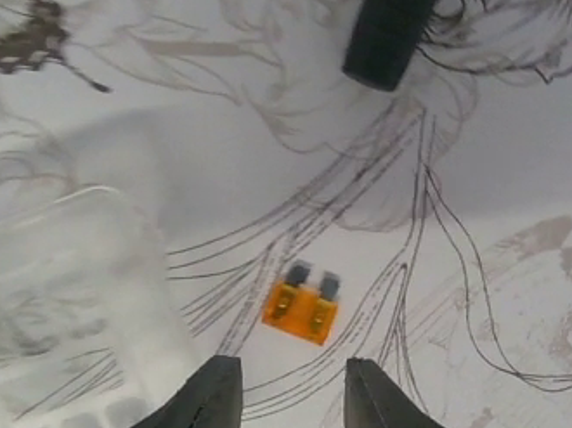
Could you estimate how far the spot at (273, 14) is from the camera? In mm, please. No need to be exact. Just the number. 172
What's the z-distance of the spot at (156, 421) from the camera? In mm, please. No need to be exact. Just the number. 100
Tell me the distance between the spot at (510, 233) and the spot at (368, 205). In mm, please. No need to be exact. Just the number. 39
What is the distance between the camera and the spot at (7, 25)? In mm, please. No need to be exact. Just the number. 172
Guess how far the spot at (30, 333) is from the lens. In mm, please. No need to be exact. Just the number. 186
Could you work out the distance between the spot at (273, 14) and the spot at (30, 333)? In mm, please. No need to be exact. Just the number. 106
How far is the spot at (368, 205) from where the picture was taken? In mm, please. No need to be exact. Just the number. 181
